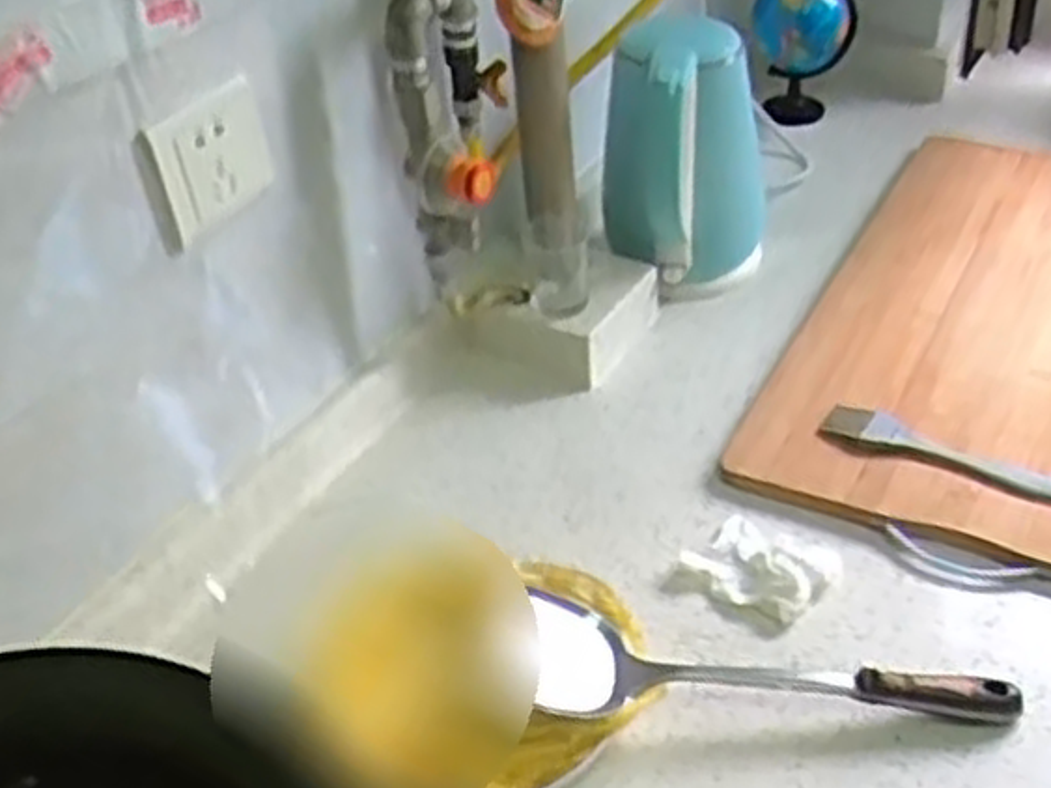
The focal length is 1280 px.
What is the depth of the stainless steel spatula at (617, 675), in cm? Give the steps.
Opposite edges: (533, 627), (1014, 723)
Physical span: about 30.6 cm
Apparent span = sqrt((1014 - 533)^2 + (723 - 627)^2) = 490 px
Distance from the camera = focal length * physical span / apparent span = 1280 * 30.6 / 490 = 79.9 cm
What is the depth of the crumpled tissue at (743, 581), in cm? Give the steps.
Opposite edges: (682, 548), (815, 606)
Physical span: about 10.3 cm
Apparent span = sqrt((815 - 682)^2 + (606 - 548)^2) = 145 px
Distance from the camera = focal length * physical span / apparent span = 1280 * 10.3 / 145 = 90.9 cm
